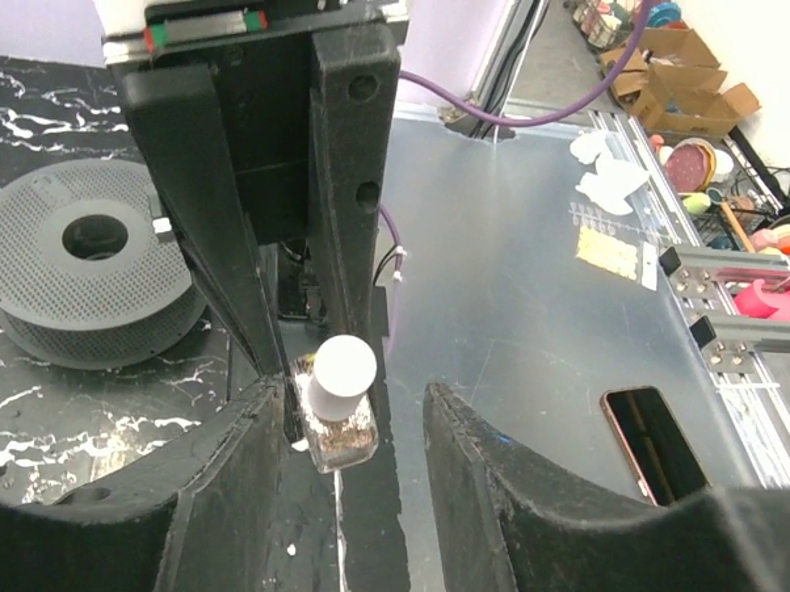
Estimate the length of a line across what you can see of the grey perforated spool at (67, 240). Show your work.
Real size ≈ 19.9 cm
Opposite edges: (37, 171), (121, 365)
Apparent size = √((121 − 37)² + (365 − 171)²) = 211 px
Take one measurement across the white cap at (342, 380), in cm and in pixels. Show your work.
Real size ≈ 1.5 cm
Opposite edges: (314, 361), (364, 394)
Apparent size = √((364 − 314)² + (394 − 361)²) = 60 px
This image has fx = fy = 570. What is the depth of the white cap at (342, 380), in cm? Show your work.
Depth = focal length × real size ÷ apparent size = 570 × 1.5 ÷ 60 = 14.2 cm
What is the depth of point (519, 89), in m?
2.393
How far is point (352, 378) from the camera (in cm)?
13.9
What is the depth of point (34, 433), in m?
0.460
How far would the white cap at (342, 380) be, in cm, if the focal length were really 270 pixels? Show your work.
Depth = focal length × real size ÷ apparent size = 270 × 1.5 ÷ 60 = 6.8 cm
